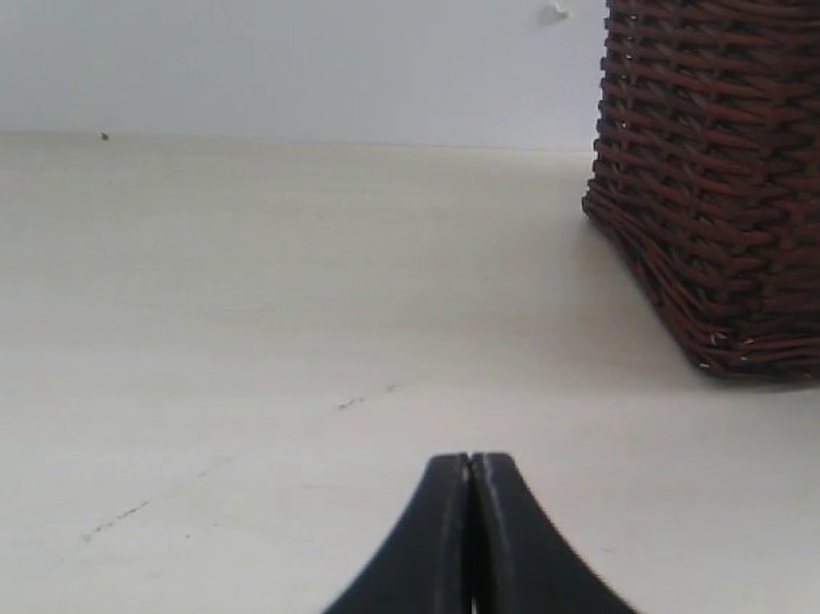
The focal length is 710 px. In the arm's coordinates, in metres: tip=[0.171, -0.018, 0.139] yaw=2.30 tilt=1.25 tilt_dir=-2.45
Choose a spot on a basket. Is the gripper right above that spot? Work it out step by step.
Basket: at (769, 190)
Going straight down, the gripper lands: below the picture
Gap right in the picture ~ 0.156 m
Gap up in the picture ~ 0.241 m
Picture right, in the arm's axes = (cos(yaw), sin(yaw)) = (cos(2.30), sin(2.30)) = (-0.666, 0.746)
Picture up, in the arm's axes = (-sin(yaw), cos(yaw)) = (-0.746, -0.666)
Move = gap right * picture right + gap up * picture up = 0.156 * (-0.666, 0.746) + 0.241 * (-0.746, -0.666) = (-0.284, -0.044) m
Goal = tip + move = (0.171, -0.018) + (-0.284, -0.044) = (-0.113, -0.062) m
Distance to move = sqrt((-0.284)**2 + (-0.044)**2) = 0.287 m
Lined up (within 0.02 m)? 0.287 >= 0.02, so no
